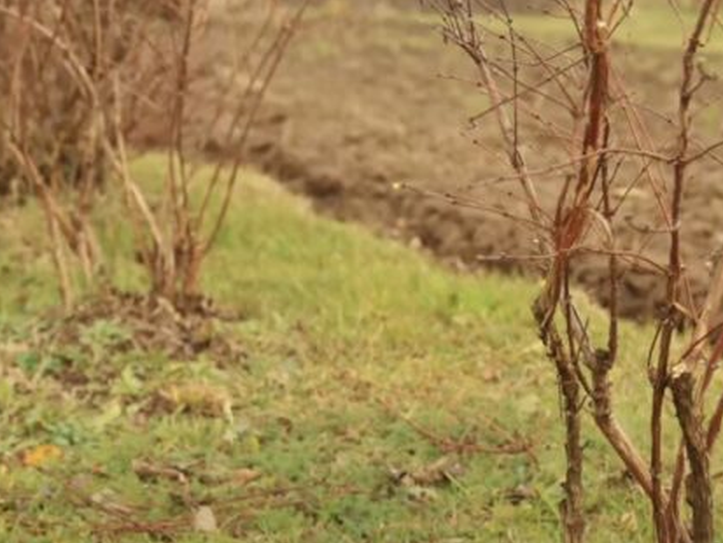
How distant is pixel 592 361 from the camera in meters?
2.96

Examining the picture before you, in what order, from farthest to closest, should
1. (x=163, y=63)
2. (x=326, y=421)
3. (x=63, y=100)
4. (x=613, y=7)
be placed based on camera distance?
(x=63, y=100)
(x=163, y=63)
(x=326, y=421)
(x=613, y=7)

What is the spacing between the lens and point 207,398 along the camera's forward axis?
6.05 metres

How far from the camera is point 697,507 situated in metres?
3.05

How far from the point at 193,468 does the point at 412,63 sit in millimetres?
14694

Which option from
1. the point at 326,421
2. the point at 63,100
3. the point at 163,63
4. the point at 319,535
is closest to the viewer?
the point at 319,535

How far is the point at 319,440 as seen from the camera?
18.3 feet

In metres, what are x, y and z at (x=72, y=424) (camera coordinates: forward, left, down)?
(5.85, 1.04, 0.55)

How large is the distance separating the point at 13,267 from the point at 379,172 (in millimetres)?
3615

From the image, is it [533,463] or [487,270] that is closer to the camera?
[533,463]

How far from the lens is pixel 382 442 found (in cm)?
553

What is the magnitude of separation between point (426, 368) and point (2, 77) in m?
3.69

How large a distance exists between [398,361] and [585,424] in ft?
3.73

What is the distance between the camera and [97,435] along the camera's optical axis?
5.79 meters

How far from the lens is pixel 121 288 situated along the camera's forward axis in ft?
25.6

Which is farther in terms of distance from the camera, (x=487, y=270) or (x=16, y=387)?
(x=487, y=270)

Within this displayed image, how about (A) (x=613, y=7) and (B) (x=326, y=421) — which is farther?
(B) (x=326, y=421)

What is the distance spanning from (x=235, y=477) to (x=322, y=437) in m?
0.41

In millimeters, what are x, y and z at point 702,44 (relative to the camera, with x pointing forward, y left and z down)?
(2639, -585, -389)

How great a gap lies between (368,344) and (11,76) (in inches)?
114

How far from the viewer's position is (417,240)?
9.49m

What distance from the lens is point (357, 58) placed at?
20.5 m

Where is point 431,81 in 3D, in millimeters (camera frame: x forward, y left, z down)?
(17280, -771, -2097)
